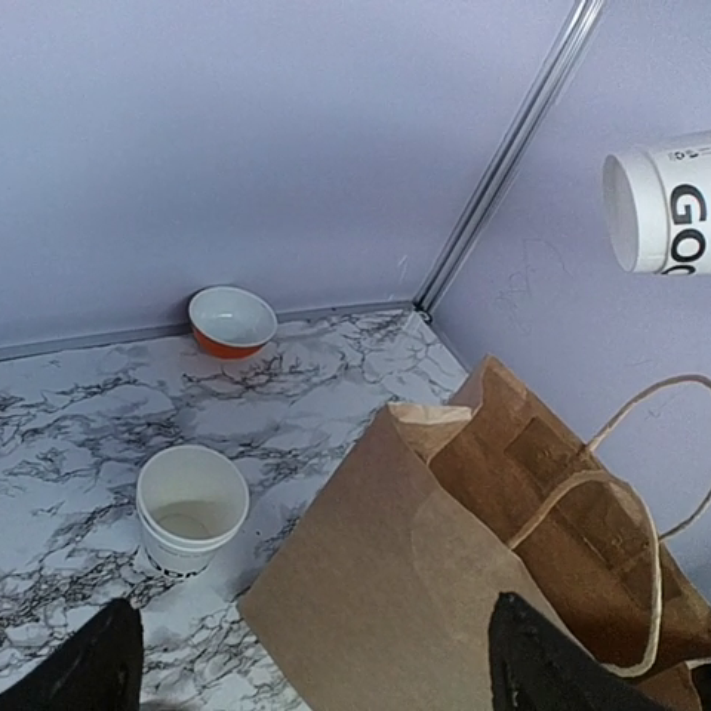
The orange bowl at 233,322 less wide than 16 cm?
yes
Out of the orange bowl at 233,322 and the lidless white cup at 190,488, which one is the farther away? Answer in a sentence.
Of the orange bowl at 233,322 and the lidless white cup at 190,488, the one farther from the camera is the orange bowl.
